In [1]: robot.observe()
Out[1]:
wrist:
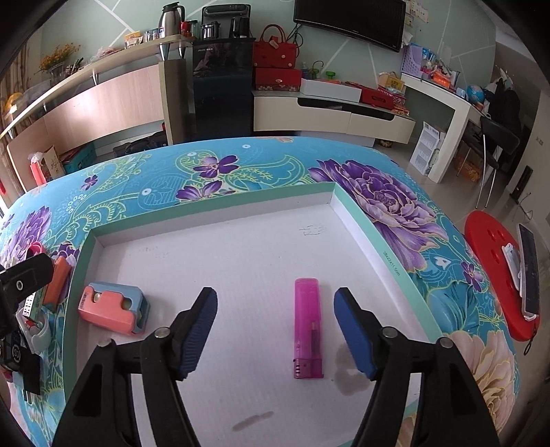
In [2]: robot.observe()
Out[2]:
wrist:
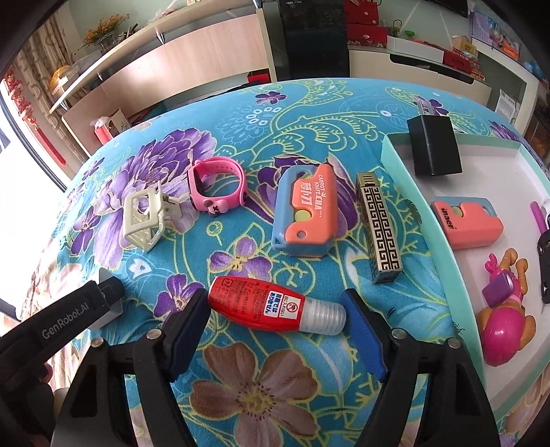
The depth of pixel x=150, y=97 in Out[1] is 94.2 cm.
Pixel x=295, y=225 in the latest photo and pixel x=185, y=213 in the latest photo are 10.3 cm apart.
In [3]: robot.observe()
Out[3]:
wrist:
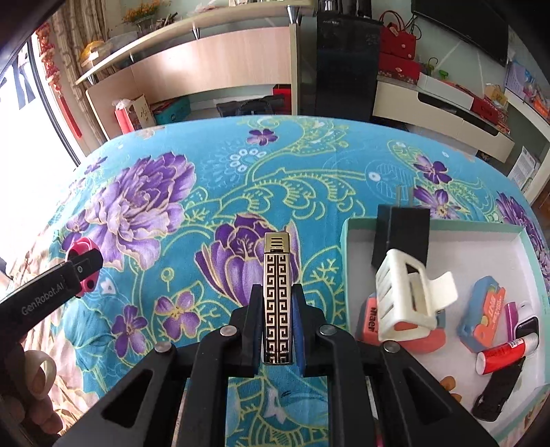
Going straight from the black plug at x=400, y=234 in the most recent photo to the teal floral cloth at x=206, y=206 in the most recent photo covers 18.0 cm.
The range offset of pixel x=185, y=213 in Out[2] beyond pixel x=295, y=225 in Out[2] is 4.6 cm.
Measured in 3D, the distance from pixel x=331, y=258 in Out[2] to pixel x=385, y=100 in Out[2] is 25.0 cm.
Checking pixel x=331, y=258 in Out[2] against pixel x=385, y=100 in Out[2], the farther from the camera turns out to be pixel x=385, y=100 in Out[2].
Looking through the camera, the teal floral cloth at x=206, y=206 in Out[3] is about 20.9 cm away.
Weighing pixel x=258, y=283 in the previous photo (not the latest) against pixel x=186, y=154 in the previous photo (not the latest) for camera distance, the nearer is pixel x=258, y=283 in the previous photo (not the latest).
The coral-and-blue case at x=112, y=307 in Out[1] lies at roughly 12.6 cm from the camera.
